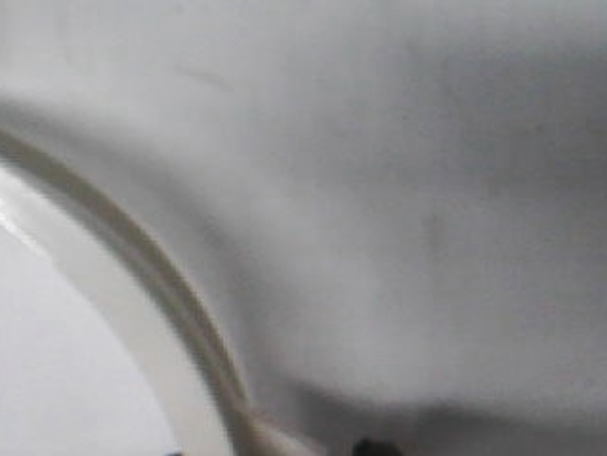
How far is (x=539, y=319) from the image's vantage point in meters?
0.137

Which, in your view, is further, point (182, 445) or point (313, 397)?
point (313, 397)

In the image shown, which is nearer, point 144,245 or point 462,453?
point 144,245

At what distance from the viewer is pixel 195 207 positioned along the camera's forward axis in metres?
0.138

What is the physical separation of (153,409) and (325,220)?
39mm

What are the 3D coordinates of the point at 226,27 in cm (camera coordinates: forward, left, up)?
(13.6, 1.1, 2.9)

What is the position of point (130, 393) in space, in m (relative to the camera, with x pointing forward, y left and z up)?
(0.141, 0.026, -0.025)

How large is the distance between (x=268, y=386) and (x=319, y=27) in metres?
0.053

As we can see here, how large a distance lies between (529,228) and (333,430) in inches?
1.63

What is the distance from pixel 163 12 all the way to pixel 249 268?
1.53 inches

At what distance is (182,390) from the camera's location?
101 mm

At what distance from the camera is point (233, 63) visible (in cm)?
13.7

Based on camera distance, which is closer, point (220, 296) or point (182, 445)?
point (182, 445)

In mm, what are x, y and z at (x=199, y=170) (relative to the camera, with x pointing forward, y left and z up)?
(138, 15, 8)

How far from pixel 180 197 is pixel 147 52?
0.021 m

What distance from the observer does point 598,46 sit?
0.441 ft

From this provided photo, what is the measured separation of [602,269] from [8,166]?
83 millimetres

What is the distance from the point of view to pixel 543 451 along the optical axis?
0.138 meters

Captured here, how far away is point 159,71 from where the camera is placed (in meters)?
0.137

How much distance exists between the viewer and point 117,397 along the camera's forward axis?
0.463ft

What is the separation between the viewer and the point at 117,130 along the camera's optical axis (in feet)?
0.452
